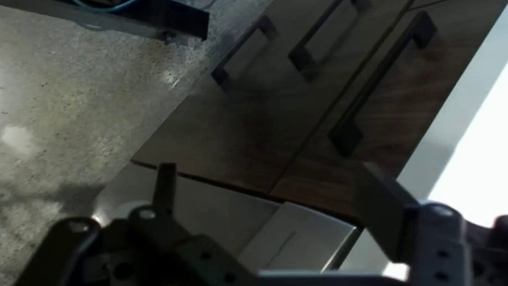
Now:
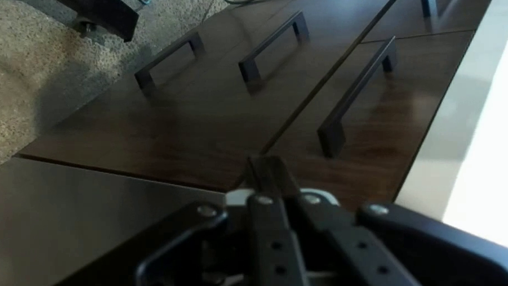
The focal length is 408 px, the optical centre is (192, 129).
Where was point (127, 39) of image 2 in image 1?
[203, 38]
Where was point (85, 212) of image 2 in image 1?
hidden
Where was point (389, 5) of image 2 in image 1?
out of view
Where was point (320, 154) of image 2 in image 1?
[339, 154]
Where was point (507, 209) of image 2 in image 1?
out of view
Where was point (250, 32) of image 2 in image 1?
[315, 4]
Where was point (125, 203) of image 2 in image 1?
[193, 206]
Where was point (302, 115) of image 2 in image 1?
[336, 108]
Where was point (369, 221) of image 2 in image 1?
on the gripper
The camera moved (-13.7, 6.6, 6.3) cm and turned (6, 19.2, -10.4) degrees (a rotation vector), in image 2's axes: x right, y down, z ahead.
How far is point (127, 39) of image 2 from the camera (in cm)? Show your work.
Match in image 1: (203, 38)
Lens distortion: small
With the camera's turn undone = (203, 38) rotated by (-6, -19.2, 10.4) degrees = (77, 70)
Disparity in x = 77 − 127 = -50 px
Pixels from centre = 77 − 192 = -115 px
Depth = (focal length × move right − pixels from centre × move ahead) ÷ disparity = (408 × (-13.7) − (-115) × 6.3) ÷ (-50) = (-5589.6 − (-724.5)) ÷ (-50) = -4865.1 ÷ (-50) = 97.3 cm
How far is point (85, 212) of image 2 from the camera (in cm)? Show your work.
Match in image 1: hidden, so can't triangulate
Estimated depth ≈ 50.5 cm
